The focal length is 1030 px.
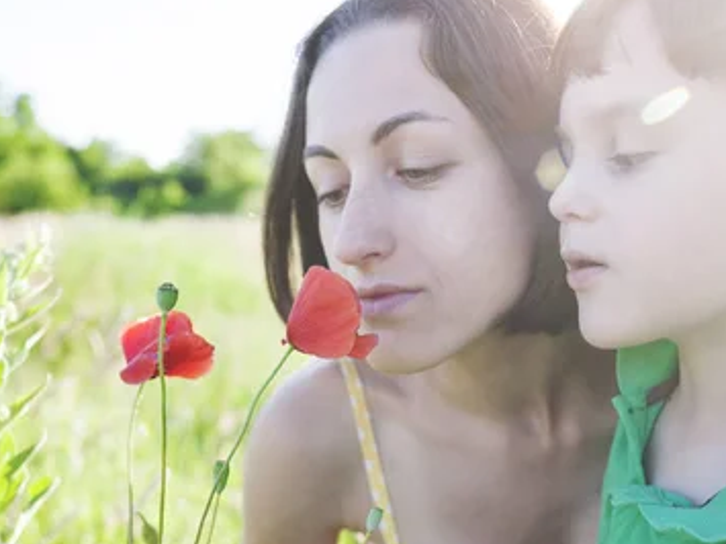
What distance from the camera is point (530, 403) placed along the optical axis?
6.86ft

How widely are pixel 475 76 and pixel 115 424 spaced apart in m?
2.80

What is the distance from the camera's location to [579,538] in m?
2.05

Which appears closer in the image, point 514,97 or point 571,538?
point 514,97

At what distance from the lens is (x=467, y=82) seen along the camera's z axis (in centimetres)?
168

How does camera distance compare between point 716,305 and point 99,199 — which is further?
point 99,199

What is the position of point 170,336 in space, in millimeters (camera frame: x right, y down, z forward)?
(-230, 77, 1217)

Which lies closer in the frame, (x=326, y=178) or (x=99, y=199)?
(x=326, y=178)

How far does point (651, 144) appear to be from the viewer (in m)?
1.34

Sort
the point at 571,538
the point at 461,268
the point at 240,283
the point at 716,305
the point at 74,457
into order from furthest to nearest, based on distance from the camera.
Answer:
the point at 240,283 > the point at 74,457 > the point at 571,538 > the point at 461,268 > the point at 716,305

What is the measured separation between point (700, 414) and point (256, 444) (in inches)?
36.8

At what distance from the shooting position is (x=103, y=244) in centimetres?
1125

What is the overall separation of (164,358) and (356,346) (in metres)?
0.25

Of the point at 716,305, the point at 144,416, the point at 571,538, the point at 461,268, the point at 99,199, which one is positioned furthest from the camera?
the point at 99,199

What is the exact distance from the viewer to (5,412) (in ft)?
4.74

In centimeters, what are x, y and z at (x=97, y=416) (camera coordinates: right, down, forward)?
(-106, 57, 402)

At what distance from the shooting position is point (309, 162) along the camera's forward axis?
1.79 meters

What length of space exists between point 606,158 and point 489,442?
86 centimetres

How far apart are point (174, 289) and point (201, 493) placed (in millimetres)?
2374

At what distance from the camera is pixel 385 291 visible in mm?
1641

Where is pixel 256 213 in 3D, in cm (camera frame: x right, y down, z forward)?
(-24, -13, 228)

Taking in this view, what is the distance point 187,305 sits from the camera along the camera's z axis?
9262 mm

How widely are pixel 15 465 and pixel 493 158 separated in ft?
2.89
